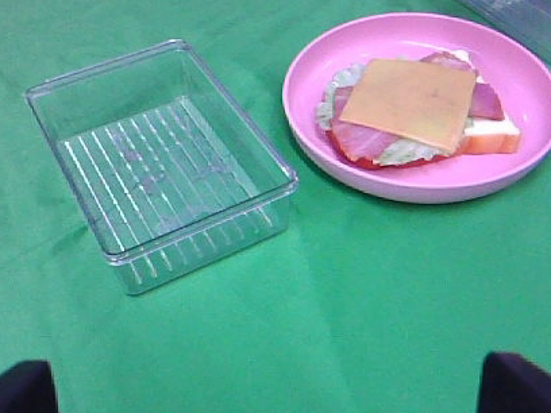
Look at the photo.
<question>From the tips of the fingers, how far forward along the approach axis is the empty tray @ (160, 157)? Tell me briefly.</question>
<answer>Close to 403 millimeters.</answer>
<question>How far in front of the end effector tip, along its axis, is the sandwich? Tell me briefly.</question>
<answer>393 millimeters ahead.</answer>
<question>To get my fingers lined up with the sandwich, which way and how far do I move sideways? Tell me briefly.</question>
<answer>Approximately 112 millimeters to the right.</answer>
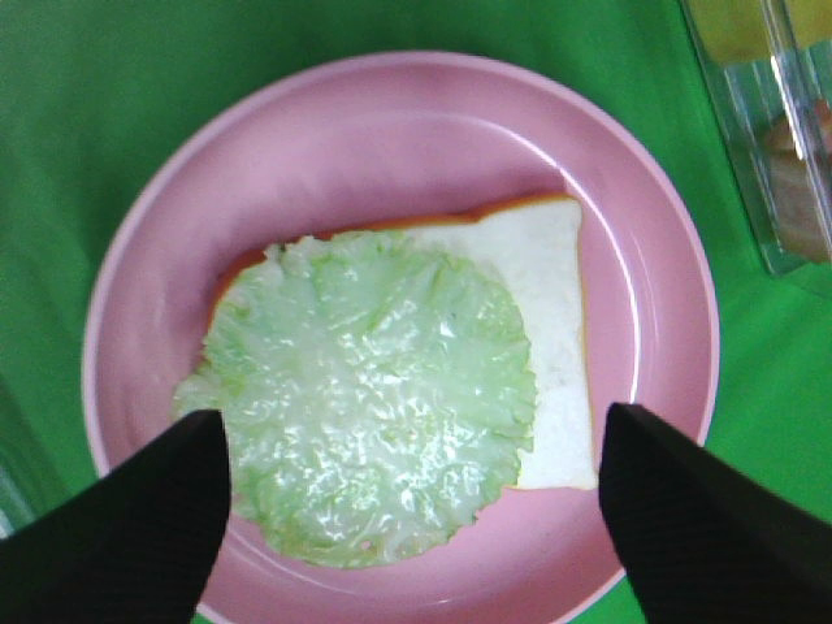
<question>From the tips of the fingers, how far forward along the approach axis is the lettuce @ (372, 402)? Tell me briefly.</question>
<answer>Close to 83 millimeters.</answer>
<question>To get my fingers lined up with the lettuce @ (372, 402), which way and how far do I move sideways? Tell me briefly.</question>
<answer>Approximately 12 millimeters to the left.</answer>
